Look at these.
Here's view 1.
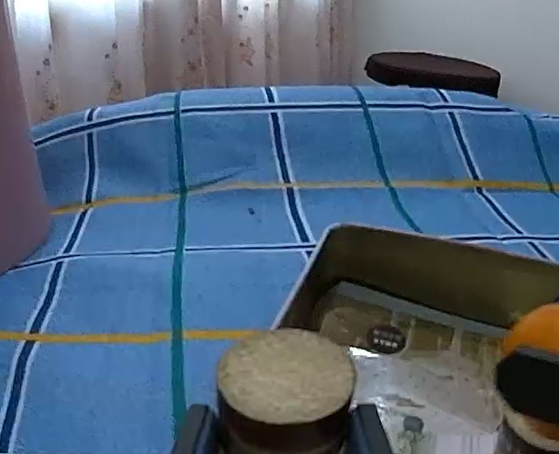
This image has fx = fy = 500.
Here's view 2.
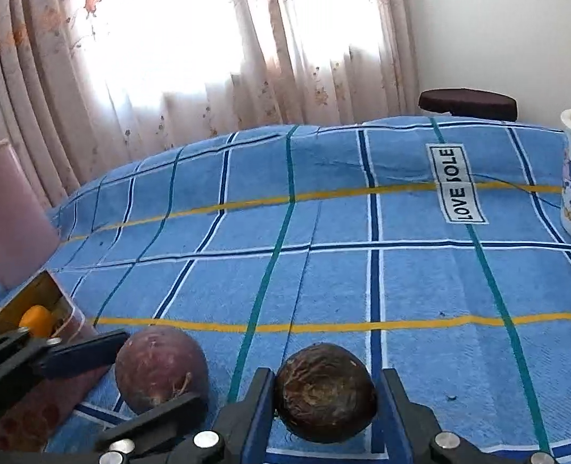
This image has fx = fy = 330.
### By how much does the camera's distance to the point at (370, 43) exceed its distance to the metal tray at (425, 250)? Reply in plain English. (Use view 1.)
Along the depth axis, the point at (370, 43) lies beyond the metal tray at (425, 250) by 223.7cm.

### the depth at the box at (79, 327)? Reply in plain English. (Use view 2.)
In camera coordinates, the box at (79, 327) has a depth of 17.5cm.

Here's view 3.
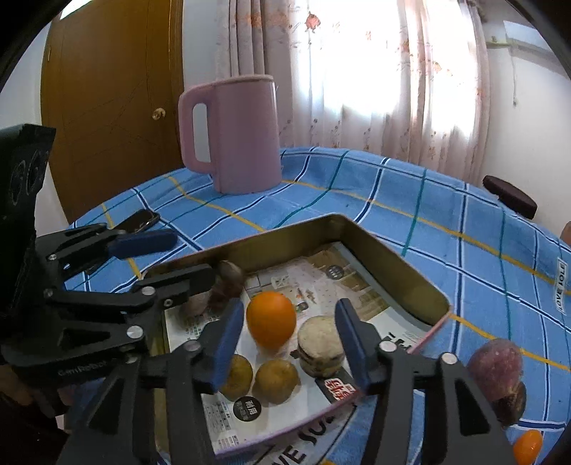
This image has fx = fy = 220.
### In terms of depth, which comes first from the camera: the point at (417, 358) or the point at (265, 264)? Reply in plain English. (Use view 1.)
In the comparison between the point at (417, 358) and the point at (265, 264), the closer to the camera is the point at (417, 358).

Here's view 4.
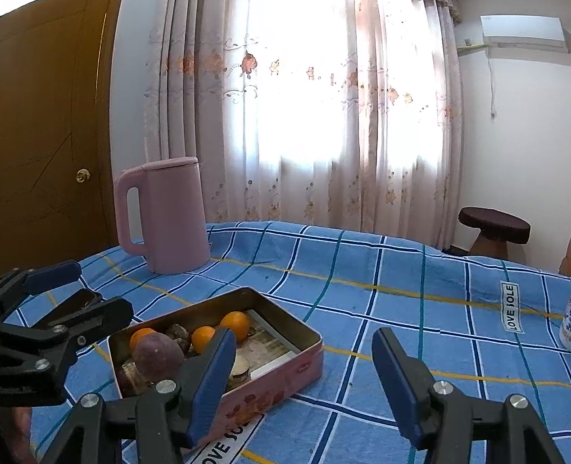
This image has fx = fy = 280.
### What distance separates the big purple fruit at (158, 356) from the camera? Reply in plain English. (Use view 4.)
The depth of the big purple fruit at (158, 356) is 20.4cm.

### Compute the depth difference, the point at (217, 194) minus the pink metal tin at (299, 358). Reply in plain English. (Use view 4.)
The depth offset of the point at (217, 194) relative to the pink metal tin at (299, 358) is 91.5cm.

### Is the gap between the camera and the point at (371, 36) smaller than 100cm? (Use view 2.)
no

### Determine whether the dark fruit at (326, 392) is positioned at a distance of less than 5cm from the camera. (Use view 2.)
no

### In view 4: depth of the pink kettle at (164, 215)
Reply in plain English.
The distance between the camera and the pink kettle at (164, 215) comes out to 47.6cm.

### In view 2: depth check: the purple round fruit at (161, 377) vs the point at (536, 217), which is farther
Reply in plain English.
Comparing the purple round fruit at (161, 377) with the point at (536, 217), the object at greater depth is the point at (536, 217).

